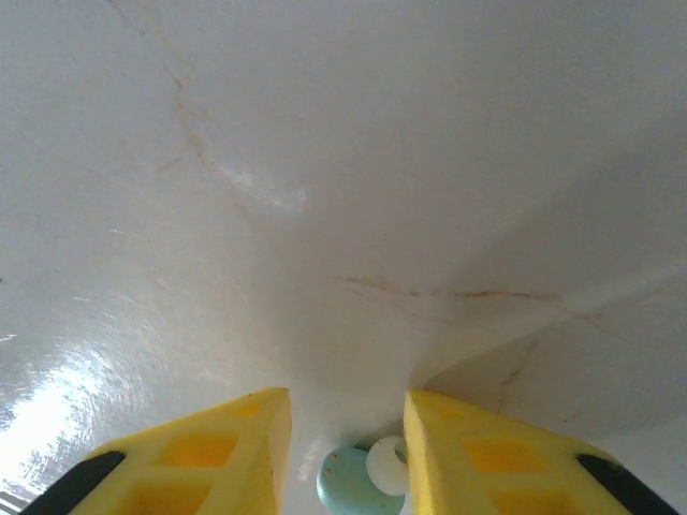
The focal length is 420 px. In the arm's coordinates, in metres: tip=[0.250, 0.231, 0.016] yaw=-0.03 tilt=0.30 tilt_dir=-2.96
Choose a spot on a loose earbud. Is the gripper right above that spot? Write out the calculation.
Loose earbud: at (352, 481)
Spot straight below the gripper: (351, 396)
Error right in the image ≈ 0.003 m
Error up in the image ≈ -0.021 m
Image right, in the arm's axes = (cos(yaw), sin(yaw)) = (cos(-0.03), sin(-0.03)) = (1.000, -0.030)
Image up, in the arm's axes = (-sin(yaw), cos(yaw)) = (0.030, 1.000)
Move = error right · image right + error up · image up = 0.003 · (1.000, -0.030) + (-0.021) · (0.030, 1.000) = (0.002, -0.021) m
Target = tip + move = (0.250, 0.231) + (0.002, -0.021) = (0.252, 0.210) m
Distance to move = √(0.002² + (-0.021)²) = 0.021 m
Lined up (within 0.02 m)? 0.021 ≥ 0.02, so no
